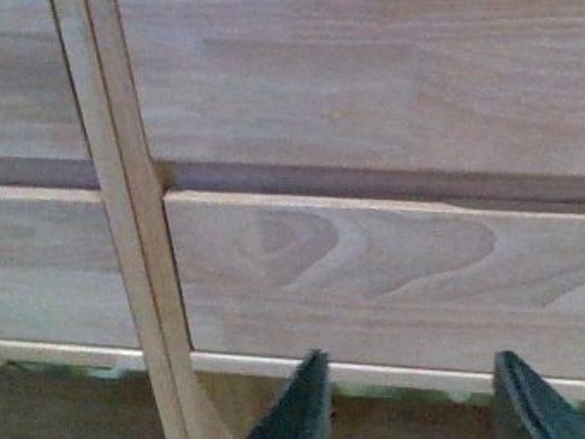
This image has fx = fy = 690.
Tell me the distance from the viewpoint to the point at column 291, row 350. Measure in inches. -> approximately 19.1 in
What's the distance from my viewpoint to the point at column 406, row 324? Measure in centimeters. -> approximately 45.1 cm
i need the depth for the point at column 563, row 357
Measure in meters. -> approximately 0.438 m
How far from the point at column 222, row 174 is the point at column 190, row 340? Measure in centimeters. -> approximately 14.3 cm
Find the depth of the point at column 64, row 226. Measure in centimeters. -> approximately 46.5 cm
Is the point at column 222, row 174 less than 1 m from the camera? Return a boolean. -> true
